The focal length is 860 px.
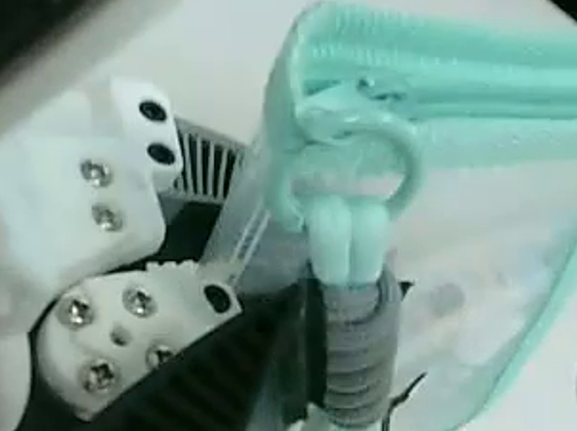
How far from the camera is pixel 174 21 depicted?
40.4 cm

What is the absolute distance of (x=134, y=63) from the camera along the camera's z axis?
384 mm

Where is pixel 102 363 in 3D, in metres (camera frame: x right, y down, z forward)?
(-0.027, 0.022, 0.133)

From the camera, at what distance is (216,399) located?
0.348ft

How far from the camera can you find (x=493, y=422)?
1.071 ft

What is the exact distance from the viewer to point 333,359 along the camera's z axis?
140mm

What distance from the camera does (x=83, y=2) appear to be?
89mm

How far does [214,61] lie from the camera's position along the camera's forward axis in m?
0.392

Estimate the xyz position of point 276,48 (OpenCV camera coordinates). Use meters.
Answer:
(-0.006, -0.078, 0.404)

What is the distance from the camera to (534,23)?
0.454 metres

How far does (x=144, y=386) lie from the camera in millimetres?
108

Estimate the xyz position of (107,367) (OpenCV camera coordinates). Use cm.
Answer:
(-2.7, 2.3, 13.4)
